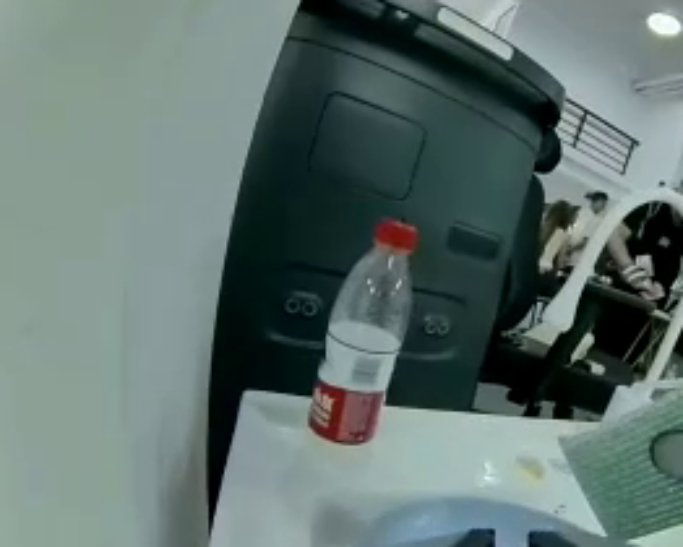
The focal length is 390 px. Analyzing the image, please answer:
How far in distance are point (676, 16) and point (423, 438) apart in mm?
6907

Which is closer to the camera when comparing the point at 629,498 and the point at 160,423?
the point at 629,498

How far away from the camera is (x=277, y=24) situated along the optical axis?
13.91 inches

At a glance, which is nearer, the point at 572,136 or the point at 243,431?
the point at 243,431

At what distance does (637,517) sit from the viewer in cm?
16.0

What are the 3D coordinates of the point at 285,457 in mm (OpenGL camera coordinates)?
(-59, -161, -351)

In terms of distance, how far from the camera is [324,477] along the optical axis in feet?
1.110

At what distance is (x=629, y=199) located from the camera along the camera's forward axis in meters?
0.298

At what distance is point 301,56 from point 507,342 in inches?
34.63

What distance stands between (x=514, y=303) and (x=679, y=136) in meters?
6.758

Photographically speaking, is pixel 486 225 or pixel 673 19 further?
pixel 673 19

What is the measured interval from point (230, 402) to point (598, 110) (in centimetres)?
719.8

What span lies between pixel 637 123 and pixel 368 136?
760.7 centimetres

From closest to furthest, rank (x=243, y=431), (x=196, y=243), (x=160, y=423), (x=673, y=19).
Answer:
(x=160, y=423) → (x=196, y=243) → (x=243, y=431) → (x=673, y=19)

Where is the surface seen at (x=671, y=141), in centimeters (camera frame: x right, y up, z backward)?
(525.8, 257.0, -505.2)

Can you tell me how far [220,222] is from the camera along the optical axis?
391mm

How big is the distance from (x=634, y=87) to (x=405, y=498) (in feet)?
26.127

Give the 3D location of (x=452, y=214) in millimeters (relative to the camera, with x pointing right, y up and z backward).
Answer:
(176, 101, -645)

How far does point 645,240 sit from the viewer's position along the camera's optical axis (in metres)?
1.486

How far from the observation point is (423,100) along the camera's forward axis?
59.7 cm

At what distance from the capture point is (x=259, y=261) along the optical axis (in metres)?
0.614

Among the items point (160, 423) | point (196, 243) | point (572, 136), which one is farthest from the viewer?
point (572, 136)

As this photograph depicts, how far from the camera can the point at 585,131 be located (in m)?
5.694
